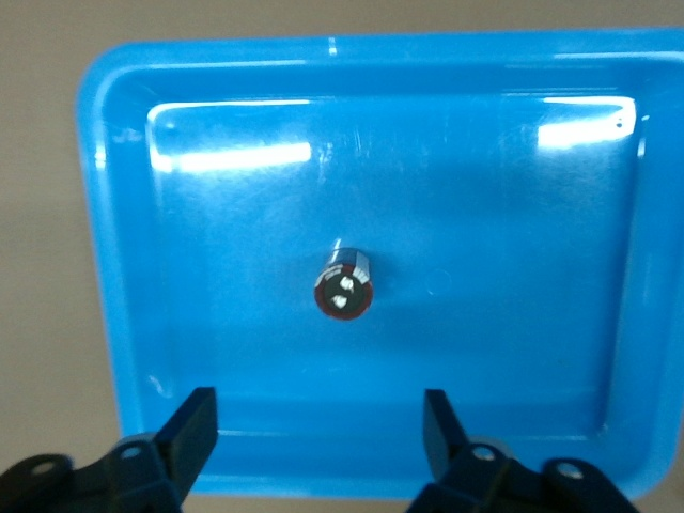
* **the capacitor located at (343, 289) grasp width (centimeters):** 2.8
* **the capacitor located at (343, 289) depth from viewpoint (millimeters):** 207
